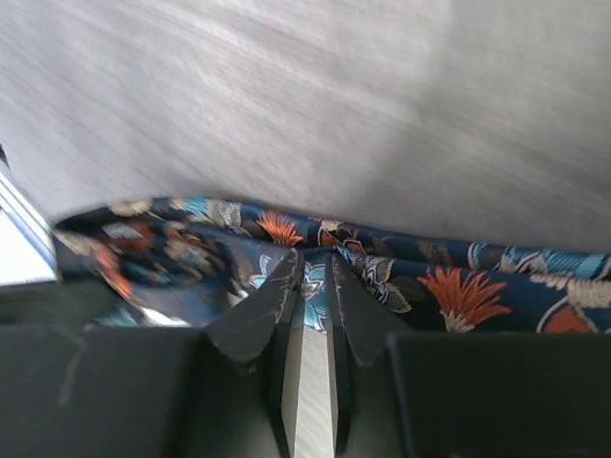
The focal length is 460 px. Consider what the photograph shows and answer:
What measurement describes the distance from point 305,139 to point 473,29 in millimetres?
62

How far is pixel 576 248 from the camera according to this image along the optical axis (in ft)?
0.32

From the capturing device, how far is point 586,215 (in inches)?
3.61

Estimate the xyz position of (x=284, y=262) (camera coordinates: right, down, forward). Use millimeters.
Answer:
(-6, 10, 136)

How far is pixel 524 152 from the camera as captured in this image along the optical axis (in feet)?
0.31

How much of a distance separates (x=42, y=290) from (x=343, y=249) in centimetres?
12.4

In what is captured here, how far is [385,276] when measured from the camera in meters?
0.13

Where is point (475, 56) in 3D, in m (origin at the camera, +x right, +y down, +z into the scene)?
(0.036, -0.037, 0.093)

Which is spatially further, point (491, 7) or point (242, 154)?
point (242, 154)

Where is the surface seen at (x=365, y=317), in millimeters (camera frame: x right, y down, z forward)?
(12, 18, 92)

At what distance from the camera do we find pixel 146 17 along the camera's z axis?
0.17 metres

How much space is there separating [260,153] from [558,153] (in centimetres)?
9.6

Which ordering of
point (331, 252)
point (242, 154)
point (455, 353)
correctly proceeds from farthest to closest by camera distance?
point (242, 154) > point (331, 252) > point (455, 353)

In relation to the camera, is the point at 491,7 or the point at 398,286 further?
the point at 398,286

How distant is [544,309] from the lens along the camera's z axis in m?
0.10

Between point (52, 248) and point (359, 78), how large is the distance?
0.15 meters

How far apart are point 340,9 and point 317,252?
7.3cm

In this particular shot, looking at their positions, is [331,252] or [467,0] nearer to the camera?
[467,0]

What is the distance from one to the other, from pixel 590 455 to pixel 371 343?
49mm

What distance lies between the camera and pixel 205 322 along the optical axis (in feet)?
0.57

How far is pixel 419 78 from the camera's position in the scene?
105 millimetres

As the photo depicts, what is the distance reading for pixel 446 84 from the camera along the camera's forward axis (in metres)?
0.10

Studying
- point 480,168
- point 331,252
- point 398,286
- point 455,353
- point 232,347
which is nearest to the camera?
point 455,353
